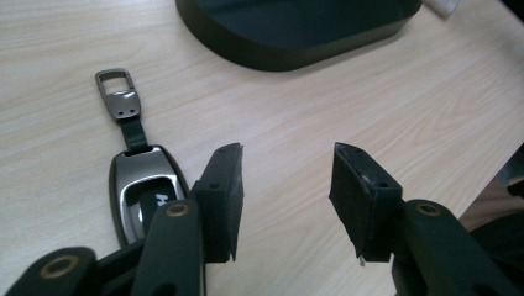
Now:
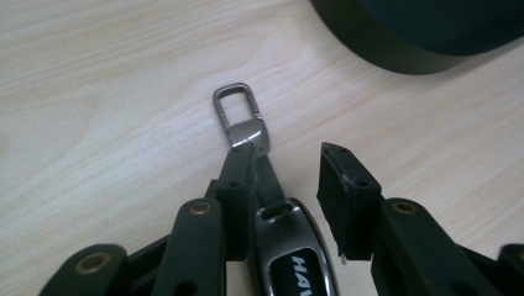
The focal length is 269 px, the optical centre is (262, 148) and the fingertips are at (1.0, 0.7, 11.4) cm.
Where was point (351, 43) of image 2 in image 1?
[215, 47]
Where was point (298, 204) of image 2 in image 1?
[159, 147]
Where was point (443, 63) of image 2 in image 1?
[291, 63]
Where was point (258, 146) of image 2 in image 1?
[130, 108]
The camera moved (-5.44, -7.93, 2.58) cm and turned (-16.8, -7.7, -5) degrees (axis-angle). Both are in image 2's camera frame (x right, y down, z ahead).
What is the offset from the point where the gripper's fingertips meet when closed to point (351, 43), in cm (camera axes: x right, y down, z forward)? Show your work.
Same point in image 1: (215, 47)
Lens distortion: small
Without the rotation = (215, 47) rotated by (16.8, 7.7, 5) degrees = (261, -58)
Shift in y = -58 - 43 = -101 px
Pixels from centre = -58 - 148 = -206 px
Depth = (focal length * move down - pixels from centre * move ahead) / shift = (269 * (-7.93) - (-206) * 2.58) / (-101) = (-2133.17 - (-531.48)) / (-101) = -1601.69 / (-101) = 15.9 cm
Right of the camera = (x - centre x) * depth / focal length = (351 - 262) * 15.9 / 269 = 5.3 cm
Down from the camera = (y - centre y) * depth / focal length = (43 - 148) * 15.9 / 269 = -6.2 cm
Offset = (right, down, depth) - fingertips = (5.3, -6.2, 15.9) - (1.0, 0.7, 11.4) = (4.3, -6.9, 4.5) cm
If I closed now, would that point be between the fingertips? no
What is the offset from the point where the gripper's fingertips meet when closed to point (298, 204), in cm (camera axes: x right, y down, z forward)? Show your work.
Same point in image 1: (159, 147)
Lens distortion: small
Without the rotation = (159, 147) rotated by (16.8, 7.7, 5) degrees = (199, 60)
Shift in y = 60 - 204 = -144 px
Pixels from centre = 60 - 148 = -88 px
Depth = (focal length * move down - pixels from centre * move ahead) / shift = (269 * (-7.93) - (-88) * 2.58) / (-144) = (-2133.17 - (-227.04)) / (-144) = -1906.13 / (-144) = 13.2 cm
Right of the camera = (x - centre x) * depth / focal length = (298 - 262) * 13.2 / 269 = 1.8 cm
Down from the camera = (y - centre y) * depth / focal length = (204 - 148) * 13.2 / 269 = 2.7 cm
Offset = (right, down, depth) - fingertips = (1.8, 2.7, 13.2) - (1.0, 0.7, 11.4) = (0.8, 2.0, 1.8) cm
If I closed now, would that point be between the fingertips? no
